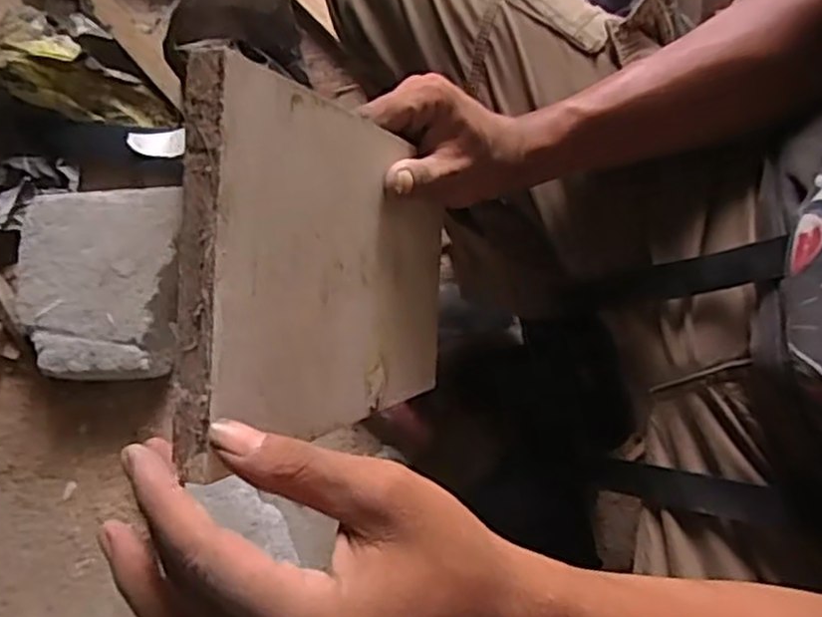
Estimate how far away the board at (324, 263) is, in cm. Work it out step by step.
Opposite edges: (222, 44), (208, 481)
Physical span ~ 21.7 cm
Apparent span = sqrt((222 - 208)**2 + (481 - 44)**2) = 437 px
Focal length ~ 730 px
Distance = focal length * physical span / apparent span = 730 * 21.7 / 437 = 36.2 cm
